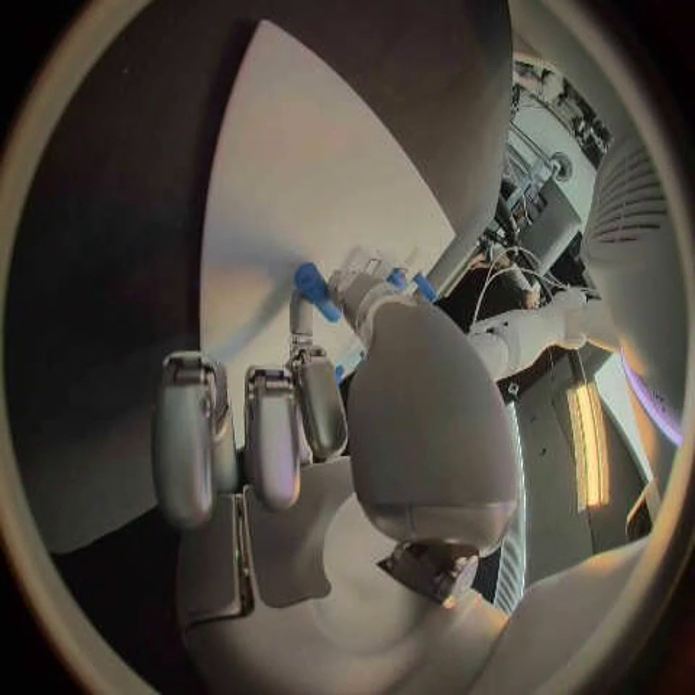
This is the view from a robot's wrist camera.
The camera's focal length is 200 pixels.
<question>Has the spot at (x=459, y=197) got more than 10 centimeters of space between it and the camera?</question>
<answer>Yes.</answer>
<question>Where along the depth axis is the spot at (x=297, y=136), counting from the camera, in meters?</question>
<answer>Approx. 0.061 meters.</answer>
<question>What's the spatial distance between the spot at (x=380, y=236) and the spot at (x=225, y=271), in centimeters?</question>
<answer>Approx. 12.1 centimeters.</answer>
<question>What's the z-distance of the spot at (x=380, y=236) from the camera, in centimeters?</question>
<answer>Approx. 15.2 centimeters.</answer>
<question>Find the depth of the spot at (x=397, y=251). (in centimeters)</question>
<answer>Approx. 19.2 centimeters.</answer>
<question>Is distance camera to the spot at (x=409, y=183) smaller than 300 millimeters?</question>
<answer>Yes.</answer>
